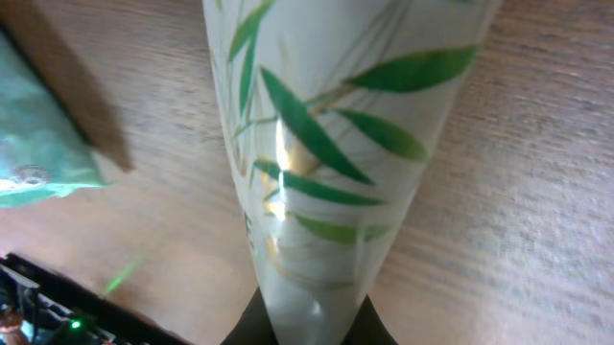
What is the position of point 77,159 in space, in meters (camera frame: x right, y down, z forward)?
(-0.125, -0.007, 0.170)

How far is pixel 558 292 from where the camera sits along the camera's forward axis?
11.2 cm

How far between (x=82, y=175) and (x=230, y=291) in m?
0.126

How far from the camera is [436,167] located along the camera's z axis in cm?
10.2

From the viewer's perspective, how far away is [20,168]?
150 mm

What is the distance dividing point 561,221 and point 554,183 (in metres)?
0.015

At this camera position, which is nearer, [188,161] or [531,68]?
[531,68]

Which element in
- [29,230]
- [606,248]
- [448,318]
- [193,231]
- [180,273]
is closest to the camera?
[606,248]

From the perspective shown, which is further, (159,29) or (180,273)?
(180,273)

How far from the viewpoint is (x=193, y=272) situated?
0.779 ft

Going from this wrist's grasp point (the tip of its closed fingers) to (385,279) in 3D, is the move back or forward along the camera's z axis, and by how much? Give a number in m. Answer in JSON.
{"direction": "forward", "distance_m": 0.053}

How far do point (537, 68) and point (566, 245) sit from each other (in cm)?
6.2

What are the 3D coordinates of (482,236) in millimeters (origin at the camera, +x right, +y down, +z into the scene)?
(64, 23, 110)

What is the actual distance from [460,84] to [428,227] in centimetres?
5.7

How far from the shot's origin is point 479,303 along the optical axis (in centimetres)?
13.1

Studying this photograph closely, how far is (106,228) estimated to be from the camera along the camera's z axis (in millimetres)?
255

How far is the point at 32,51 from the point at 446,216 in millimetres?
204

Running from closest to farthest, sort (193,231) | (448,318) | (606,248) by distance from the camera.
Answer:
(606,248) → (448,318) → (193,231)

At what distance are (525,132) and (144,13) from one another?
13.0 centimetres

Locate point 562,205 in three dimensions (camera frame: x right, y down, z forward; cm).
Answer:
(7.7, 1.0, 9.2)

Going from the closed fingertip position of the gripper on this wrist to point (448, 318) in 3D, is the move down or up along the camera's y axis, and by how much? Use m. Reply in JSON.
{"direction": "down", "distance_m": 0.035}

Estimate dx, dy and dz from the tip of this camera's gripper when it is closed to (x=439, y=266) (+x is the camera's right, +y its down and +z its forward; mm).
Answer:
(56, 5, 33)

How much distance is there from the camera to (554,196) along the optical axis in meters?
0.092

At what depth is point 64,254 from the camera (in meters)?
0.362

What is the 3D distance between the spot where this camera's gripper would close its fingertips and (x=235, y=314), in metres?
0.190

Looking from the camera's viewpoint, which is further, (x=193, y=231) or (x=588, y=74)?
(x=193, y=231)

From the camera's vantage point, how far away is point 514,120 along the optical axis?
84mm
